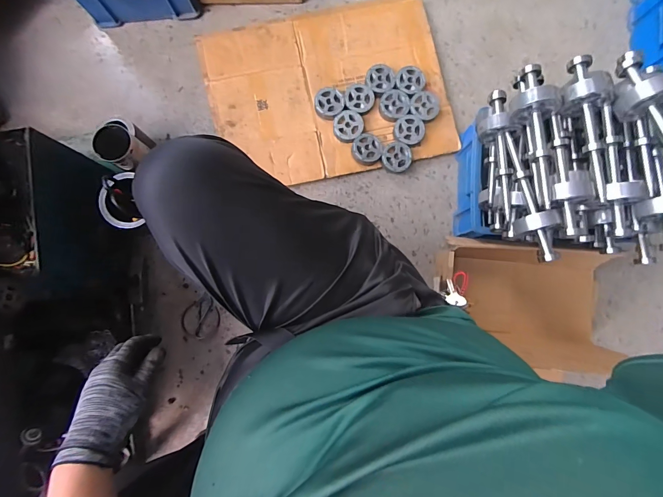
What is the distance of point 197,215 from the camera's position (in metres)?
0.345

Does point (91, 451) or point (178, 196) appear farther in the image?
point (91, 451)

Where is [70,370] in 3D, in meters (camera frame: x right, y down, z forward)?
(-0.578, 0.270, 0.732)

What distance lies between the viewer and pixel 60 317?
25.34 inches

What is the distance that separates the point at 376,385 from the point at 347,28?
965 mm

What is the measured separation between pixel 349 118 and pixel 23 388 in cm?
89.3

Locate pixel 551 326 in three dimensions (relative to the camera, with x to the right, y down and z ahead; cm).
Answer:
(55.4, 19.6, 83.2)

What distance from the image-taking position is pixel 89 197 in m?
0.722

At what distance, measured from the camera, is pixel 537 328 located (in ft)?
2.755

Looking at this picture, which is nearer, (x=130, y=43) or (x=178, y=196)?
(x=178, y=196)

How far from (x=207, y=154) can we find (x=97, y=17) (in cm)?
92.4

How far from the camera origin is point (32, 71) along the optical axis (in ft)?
2.904

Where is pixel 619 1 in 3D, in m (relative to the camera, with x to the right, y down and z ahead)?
(0.864, -0.741, 0.991)

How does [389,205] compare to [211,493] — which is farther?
[389,205]

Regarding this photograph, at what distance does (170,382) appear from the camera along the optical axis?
82.0 cm

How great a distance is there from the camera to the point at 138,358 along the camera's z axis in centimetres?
46.6

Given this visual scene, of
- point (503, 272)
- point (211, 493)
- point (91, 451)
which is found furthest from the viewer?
point (503, 272)

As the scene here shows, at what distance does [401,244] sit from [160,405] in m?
0.730

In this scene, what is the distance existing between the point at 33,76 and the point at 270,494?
1166mm

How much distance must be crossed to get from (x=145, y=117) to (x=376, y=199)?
665 mm

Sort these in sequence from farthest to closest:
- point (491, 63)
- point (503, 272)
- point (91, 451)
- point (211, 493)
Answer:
point (491, 63) > point (503, 272) > point (91, 451) > point (211, 493)

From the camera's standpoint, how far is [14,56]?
2.915 ft

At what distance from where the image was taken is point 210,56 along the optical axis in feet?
2.965
